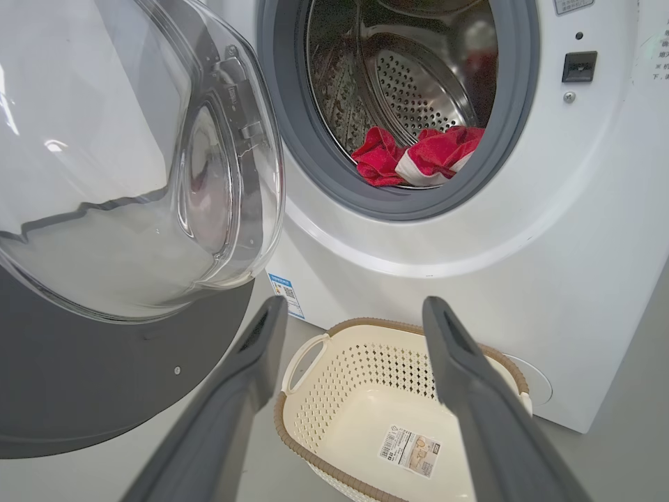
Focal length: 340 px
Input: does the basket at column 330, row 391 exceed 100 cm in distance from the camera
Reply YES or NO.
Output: NO
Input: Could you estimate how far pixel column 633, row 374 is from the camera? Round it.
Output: Somewhere near 49 cm.
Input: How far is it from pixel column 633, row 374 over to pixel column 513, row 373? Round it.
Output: Best guess: 26 cm.
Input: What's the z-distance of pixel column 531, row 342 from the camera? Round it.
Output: 39 cm from the camera.
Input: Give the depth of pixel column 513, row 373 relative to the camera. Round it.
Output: Pixel column 513, row 373 sits about 40 cm away.
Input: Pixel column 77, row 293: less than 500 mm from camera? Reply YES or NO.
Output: YES
